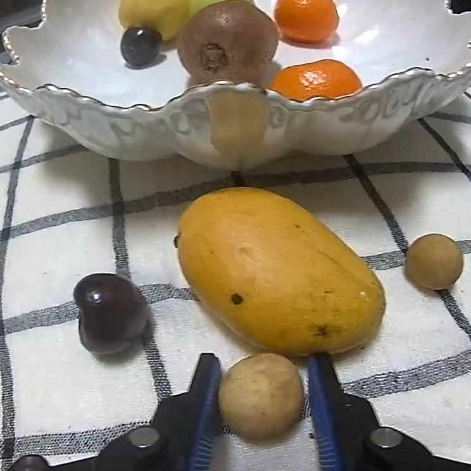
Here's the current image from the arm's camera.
With equal real widths, which would appear wider in the image: the kiwi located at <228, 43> or the mango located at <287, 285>?
Answer: the mango
To stretch a string straight from the camera to one object, which needs the shorter string, the kiwi or the mango?
Answer: the mango
In standard image coordinates, where y grows downward, which of the small tan round fruit located at <263, 389> or the kiwi has the smaller y value?
Answer: the kiwi
